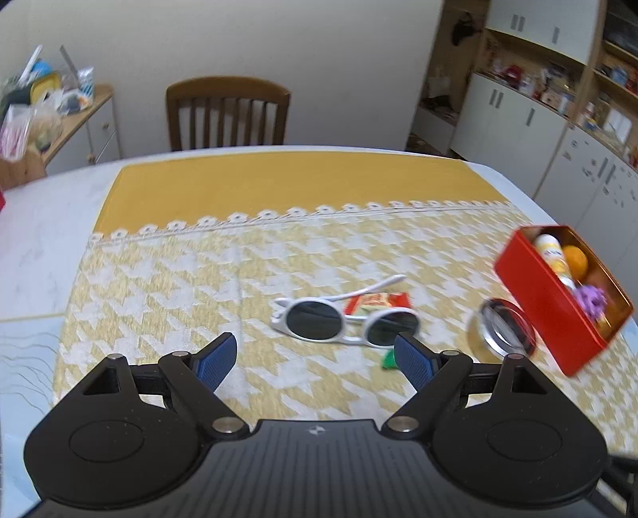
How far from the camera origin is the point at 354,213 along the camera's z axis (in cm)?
36.4

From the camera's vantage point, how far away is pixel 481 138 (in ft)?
6.778

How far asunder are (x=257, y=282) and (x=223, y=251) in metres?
0.053

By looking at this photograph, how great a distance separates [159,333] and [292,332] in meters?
0.108

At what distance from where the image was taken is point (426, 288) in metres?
0.291

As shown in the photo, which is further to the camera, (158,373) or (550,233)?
(550,233)

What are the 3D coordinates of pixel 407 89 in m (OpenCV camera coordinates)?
(0.409, -0.793, 1.128)

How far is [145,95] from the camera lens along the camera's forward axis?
797 millimetres

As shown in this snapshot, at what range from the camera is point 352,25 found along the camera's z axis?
0.859 m

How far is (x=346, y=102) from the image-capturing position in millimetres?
1097

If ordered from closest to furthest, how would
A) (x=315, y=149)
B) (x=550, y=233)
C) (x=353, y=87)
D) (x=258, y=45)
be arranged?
1. (x=550, y=233)
2. (x=315, y=149)
3. (x=258, y=45)
4. (x=353, y=87)

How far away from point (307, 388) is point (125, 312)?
165 mm

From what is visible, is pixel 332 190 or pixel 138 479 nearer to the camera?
pixel 138 479

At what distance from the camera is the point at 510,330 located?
232 millimetres

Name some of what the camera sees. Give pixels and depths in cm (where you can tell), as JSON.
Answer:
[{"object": "white-framed oval sunglasses", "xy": [346, 322]}, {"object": "red metal tin", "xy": [558, 303], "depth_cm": 23.7}]

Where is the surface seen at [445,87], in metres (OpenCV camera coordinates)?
(1.330, -1.844, 2.472)

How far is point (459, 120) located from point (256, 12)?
216.1 cm

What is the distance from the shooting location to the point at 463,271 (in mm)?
318
